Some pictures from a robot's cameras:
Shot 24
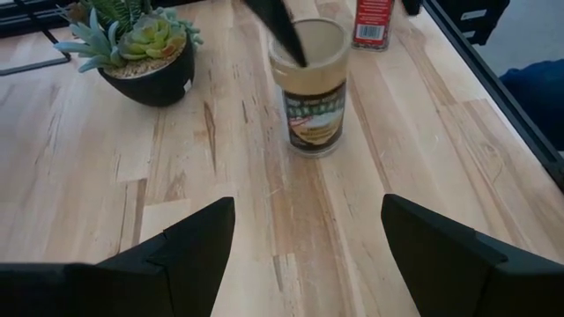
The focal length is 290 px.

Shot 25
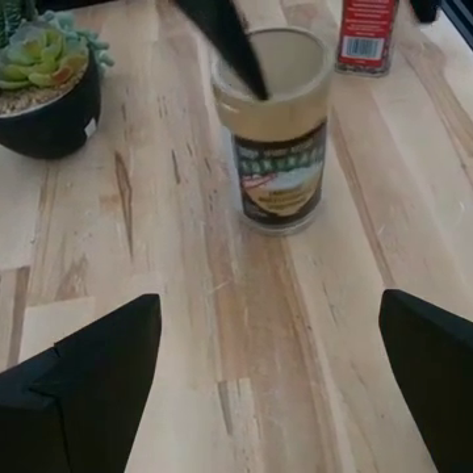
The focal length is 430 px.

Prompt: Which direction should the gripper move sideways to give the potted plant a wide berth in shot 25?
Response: Right

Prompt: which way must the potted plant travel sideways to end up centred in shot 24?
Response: Right

